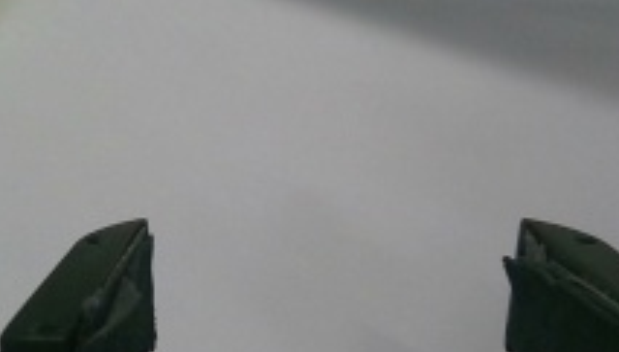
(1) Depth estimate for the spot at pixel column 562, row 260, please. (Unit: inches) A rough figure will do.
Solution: Approx. 3 inches.
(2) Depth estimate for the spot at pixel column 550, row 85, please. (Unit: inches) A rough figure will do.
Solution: Approx. 7 inches.
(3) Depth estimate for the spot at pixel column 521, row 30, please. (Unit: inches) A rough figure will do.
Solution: Approx. 8 inches.
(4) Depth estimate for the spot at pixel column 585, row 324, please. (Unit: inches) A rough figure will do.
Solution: Approx. 3 inches.
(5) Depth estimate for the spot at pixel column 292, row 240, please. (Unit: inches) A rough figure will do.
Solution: Approx. 7 inches.
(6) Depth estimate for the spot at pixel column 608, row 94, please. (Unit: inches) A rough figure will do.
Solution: Approx. 7 inches.
